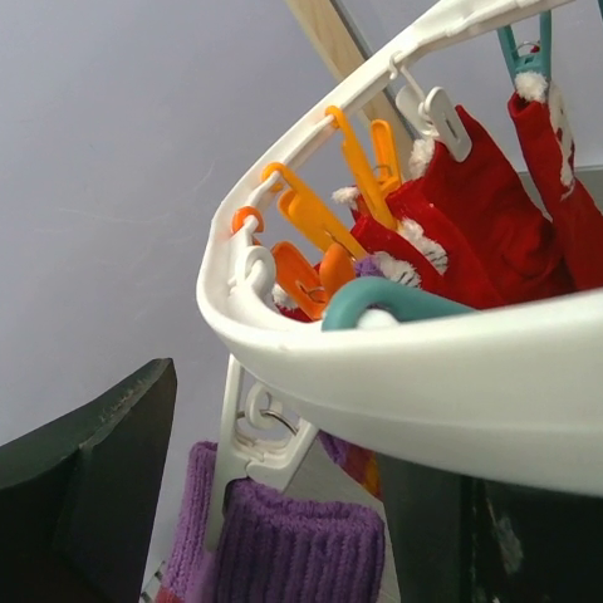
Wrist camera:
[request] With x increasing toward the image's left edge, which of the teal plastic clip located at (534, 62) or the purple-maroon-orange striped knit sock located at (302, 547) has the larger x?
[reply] The purple-maroon-orange striped knit sock.
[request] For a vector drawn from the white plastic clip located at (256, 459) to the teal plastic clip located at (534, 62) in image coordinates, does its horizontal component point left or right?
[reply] Right.
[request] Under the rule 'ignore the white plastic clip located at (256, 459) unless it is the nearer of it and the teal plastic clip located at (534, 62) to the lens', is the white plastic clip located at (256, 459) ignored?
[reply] No.
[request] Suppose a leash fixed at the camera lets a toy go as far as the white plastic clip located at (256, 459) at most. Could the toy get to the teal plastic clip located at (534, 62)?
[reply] No.
